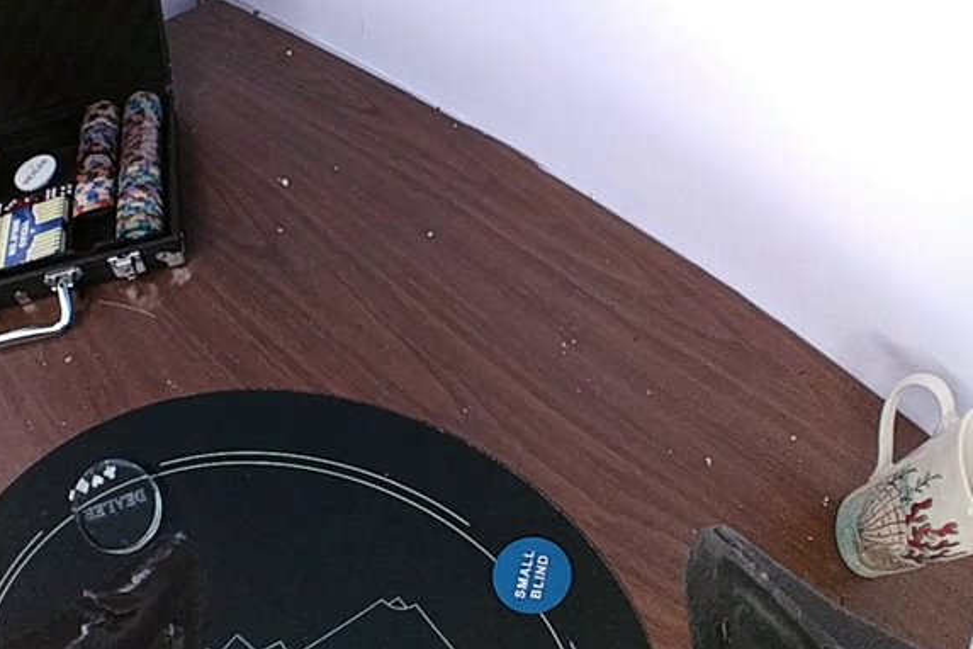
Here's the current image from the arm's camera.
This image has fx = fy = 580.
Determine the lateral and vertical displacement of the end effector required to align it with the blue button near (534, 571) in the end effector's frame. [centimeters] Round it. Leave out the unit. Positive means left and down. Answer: [-6, 21]
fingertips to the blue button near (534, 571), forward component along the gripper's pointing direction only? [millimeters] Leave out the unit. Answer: 151
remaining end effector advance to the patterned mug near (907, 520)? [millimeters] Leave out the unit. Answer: 110
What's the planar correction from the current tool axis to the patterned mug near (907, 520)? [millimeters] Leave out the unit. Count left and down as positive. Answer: [-301, 167]
